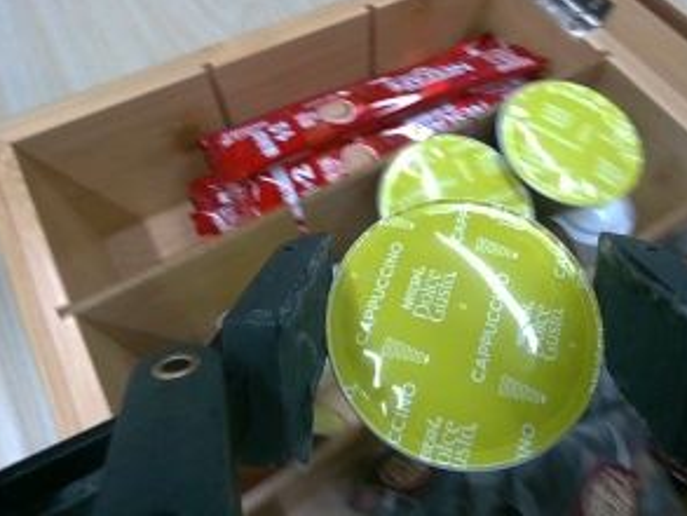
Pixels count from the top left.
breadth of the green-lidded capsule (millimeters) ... 45
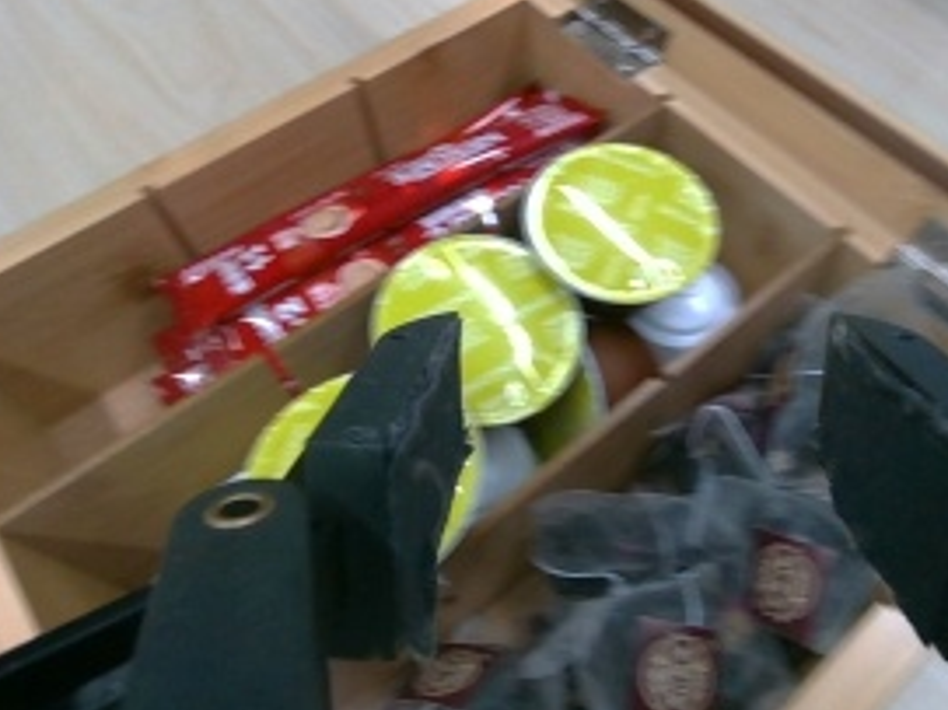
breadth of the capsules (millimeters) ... 55
